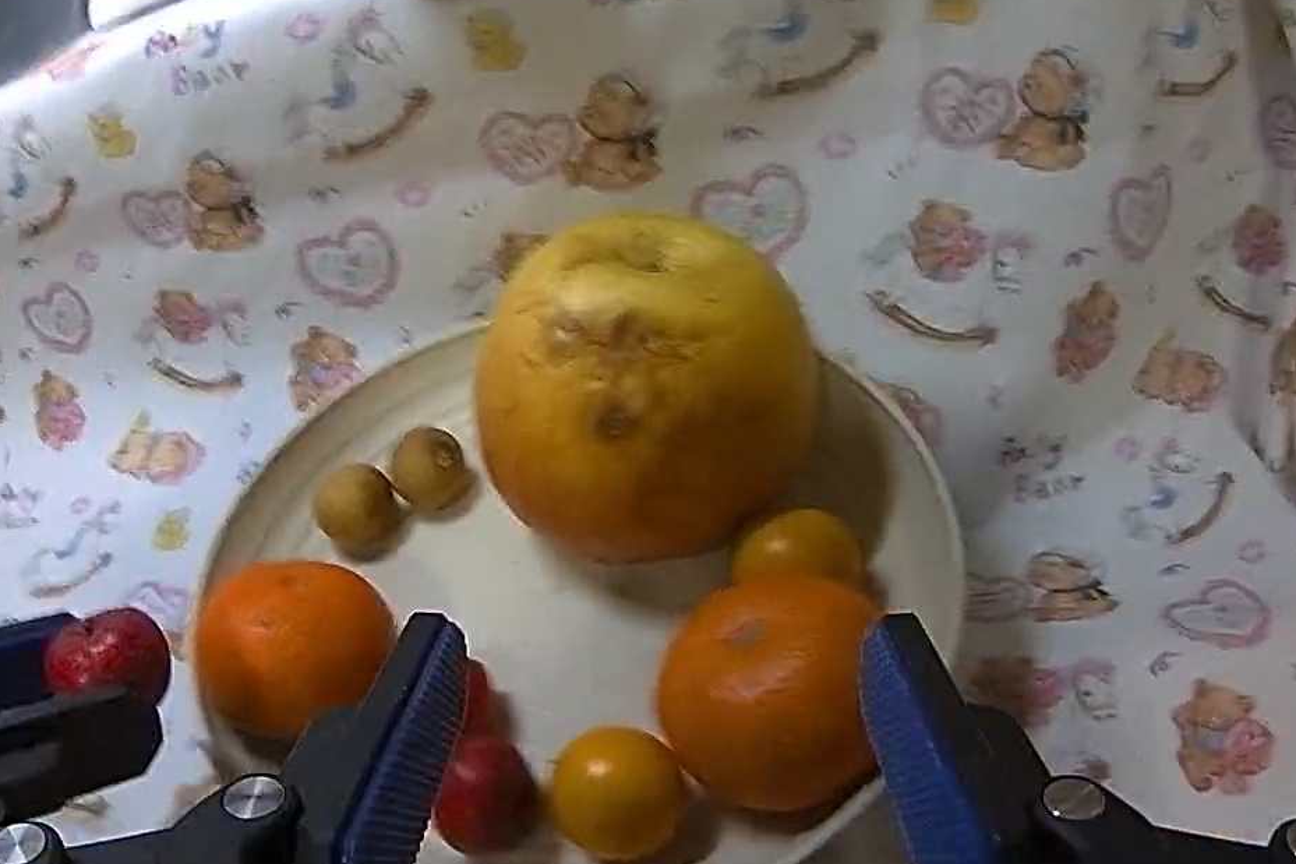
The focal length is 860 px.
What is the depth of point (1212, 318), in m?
0.26
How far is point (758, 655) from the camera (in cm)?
15.3
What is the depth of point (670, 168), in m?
0.25
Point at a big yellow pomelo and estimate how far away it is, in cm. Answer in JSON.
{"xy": [646, 390], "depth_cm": 17.9}
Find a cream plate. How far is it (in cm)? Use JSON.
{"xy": [568, 641], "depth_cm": 20.7}
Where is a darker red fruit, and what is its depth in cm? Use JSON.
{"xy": [110, 648], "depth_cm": 13.1}
